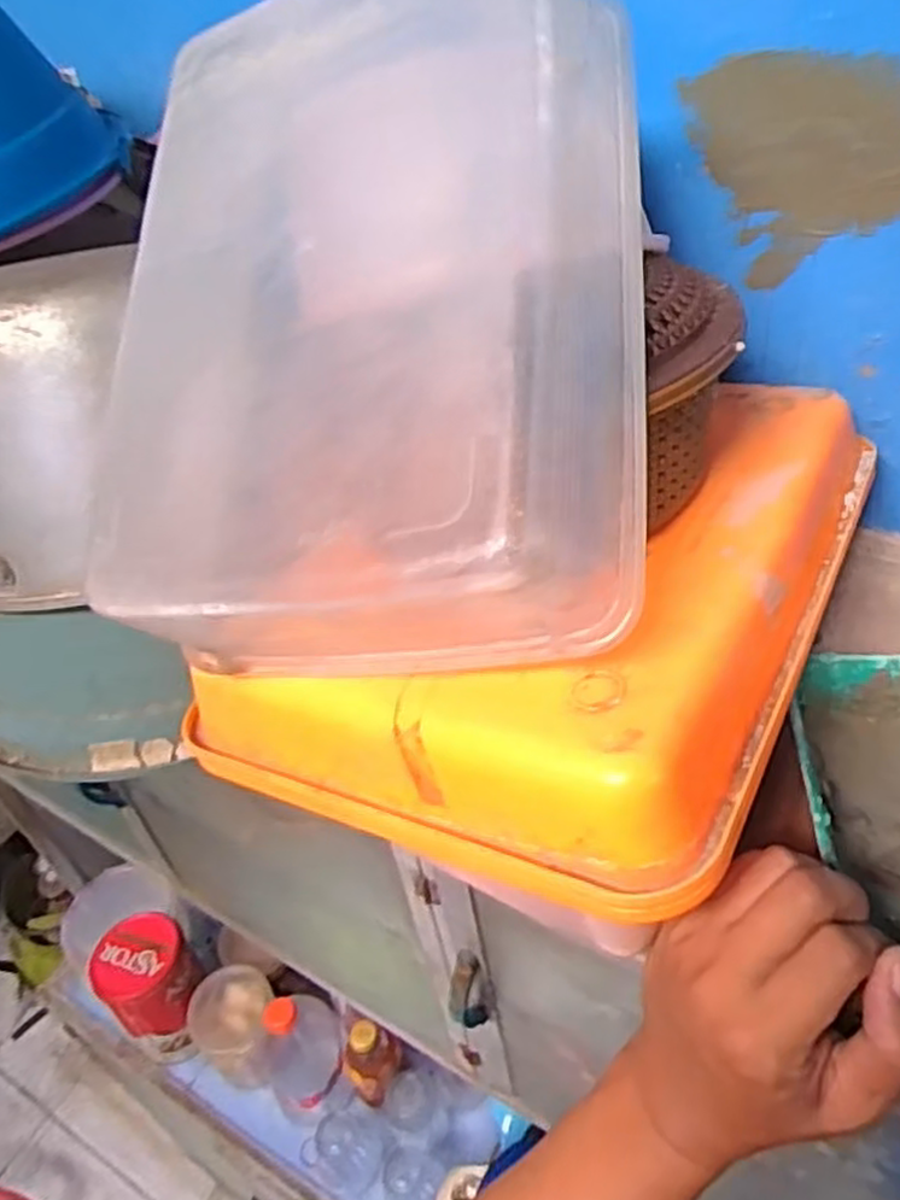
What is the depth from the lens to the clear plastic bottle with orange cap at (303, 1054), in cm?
96.3
